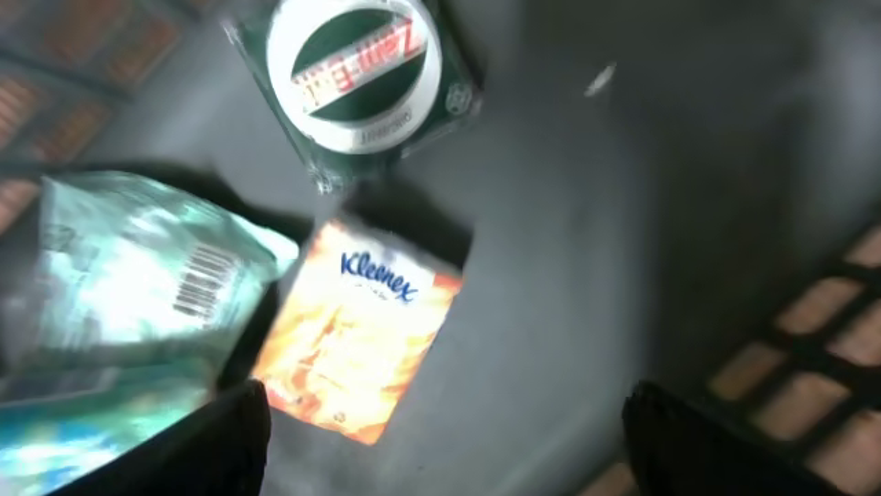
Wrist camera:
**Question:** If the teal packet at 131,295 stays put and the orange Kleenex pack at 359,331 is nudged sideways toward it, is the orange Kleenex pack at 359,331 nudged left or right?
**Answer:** left

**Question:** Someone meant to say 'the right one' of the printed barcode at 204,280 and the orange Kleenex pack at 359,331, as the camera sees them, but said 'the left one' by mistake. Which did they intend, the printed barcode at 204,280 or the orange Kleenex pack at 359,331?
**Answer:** the orange Kleenex pack

